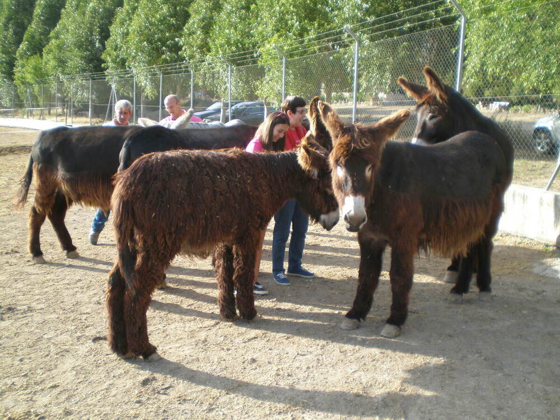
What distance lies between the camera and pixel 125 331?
3605mm

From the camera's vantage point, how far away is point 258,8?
2058cm

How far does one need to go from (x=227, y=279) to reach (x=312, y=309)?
98 cm

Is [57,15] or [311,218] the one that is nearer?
[311,218]

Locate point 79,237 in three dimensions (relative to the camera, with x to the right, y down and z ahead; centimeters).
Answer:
(-327, 44, 723)

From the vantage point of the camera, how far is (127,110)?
7.35 meters

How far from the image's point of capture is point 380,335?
4.00m

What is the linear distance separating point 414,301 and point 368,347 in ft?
4.04

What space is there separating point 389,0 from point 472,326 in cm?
1383

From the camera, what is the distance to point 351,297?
4.95 metres

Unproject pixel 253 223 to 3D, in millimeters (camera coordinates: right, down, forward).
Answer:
(-244, 121, 4062)

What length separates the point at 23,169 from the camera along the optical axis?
13.1m

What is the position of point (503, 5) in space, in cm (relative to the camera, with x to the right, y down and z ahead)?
(574, -523, 1135)

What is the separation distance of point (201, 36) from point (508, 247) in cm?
2259

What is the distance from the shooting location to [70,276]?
5492mm

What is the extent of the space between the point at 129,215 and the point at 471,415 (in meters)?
2.80

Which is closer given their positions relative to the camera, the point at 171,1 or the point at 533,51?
the point at 533,51

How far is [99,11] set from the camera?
3647 cm

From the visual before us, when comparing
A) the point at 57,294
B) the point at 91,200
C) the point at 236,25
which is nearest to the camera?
the point at 57,294

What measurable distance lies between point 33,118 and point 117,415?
39811mm

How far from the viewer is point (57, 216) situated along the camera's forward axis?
20.5 ft

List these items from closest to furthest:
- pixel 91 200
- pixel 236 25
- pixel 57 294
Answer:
pixel 57 294 → pixel 91 200 → pixel 236 25

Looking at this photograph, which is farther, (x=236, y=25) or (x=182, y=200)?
(x=236, y=25)
